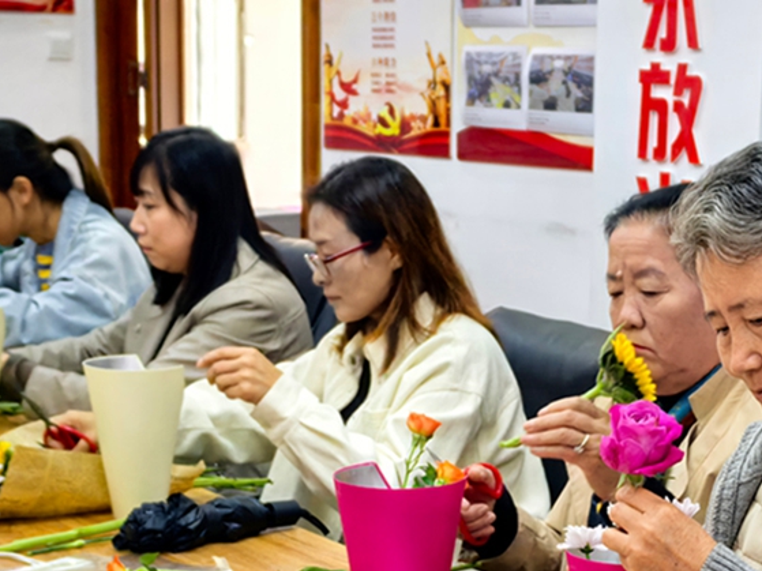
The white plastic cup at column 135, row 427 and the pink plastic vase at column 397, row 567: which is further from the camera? the white plastic cup
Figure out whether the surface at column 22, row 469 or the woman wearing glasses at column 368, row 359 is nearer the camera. the surface at column 22, row 469
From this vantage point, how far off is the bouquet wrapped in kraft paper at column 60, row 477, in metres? 2.76 m
